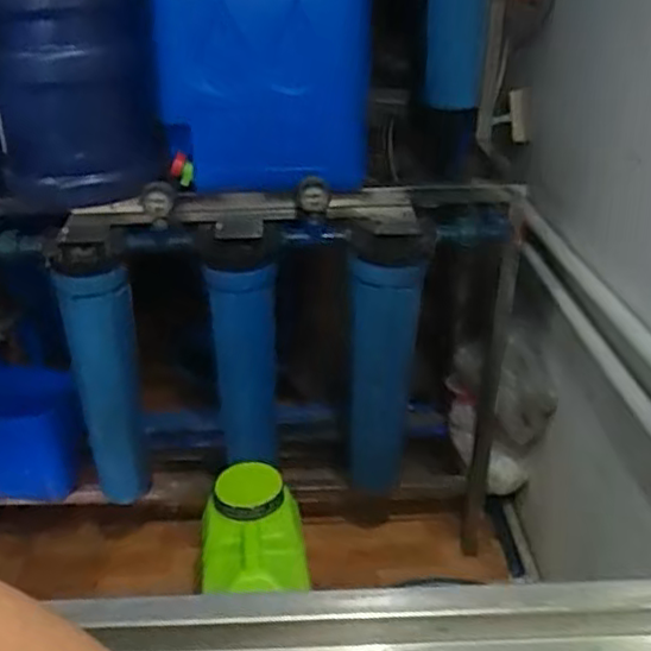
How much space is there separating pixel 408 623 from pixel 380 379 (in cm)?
93.7

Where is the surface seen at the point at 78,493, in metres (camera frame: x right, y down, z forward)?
(-0.503, 0.343, 1.554)

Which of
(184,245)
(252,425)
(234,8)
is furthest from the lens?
(252,425)

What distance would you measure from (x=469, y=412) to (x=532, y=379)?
0.696 feet

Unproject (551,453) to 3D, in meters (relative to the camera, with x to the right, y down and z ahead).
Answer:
(0.440, 0.248, 1.537)

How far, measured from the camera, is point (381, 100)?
1.534m

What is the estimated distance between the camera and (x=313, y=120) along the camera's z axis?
1.191 meters

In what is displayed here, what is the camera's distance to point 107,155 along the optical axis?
1.142m

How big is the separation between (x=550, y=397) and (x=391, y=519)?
52.6cm

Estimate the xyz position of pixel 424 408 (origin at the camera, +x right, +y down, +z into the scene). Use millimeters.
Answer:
(231, 192, 1821)

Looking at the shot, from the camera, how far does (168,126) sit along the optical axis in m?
1.150

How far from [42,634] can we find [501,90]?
131.0cm

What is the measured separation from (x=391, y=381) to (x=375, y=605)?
93.2cm

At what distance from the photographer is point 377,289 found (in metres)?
1.256

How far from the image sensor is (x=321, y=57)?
3.798ft

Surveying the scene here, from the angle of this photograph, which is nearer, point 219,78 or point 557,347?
point 219,78

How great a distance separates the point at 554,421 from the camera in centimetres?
148.9

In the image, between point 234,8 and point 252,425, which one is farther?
point 252,425

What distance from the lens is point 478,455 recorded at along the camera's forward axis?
1648 millimetres

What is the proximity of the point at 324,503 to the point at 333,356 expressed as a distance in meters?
0.401

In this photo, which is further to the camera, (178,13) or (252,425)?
(252,425)

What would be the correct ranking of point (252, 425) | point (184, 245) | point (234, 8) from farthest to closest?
1. point (252, 425)
2. point (184, 245)
3. point (234, 8)

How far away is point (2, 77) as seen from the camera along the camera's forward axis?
107.9cm
